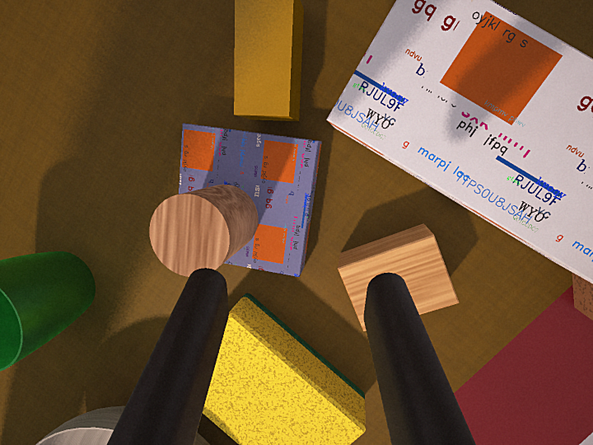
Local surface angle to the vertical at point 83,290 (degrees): 10 deg
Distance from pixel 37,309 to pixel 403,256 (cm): 22.5cm
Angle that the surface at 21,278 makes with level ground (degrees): 89 deg
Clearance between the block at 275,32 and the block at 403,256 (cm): 9.0cm
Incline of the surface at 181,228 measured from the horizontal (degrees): 0 deg
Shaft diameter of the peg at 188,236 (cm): 4.3cm
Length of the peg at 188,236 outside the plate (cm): 5.1cm
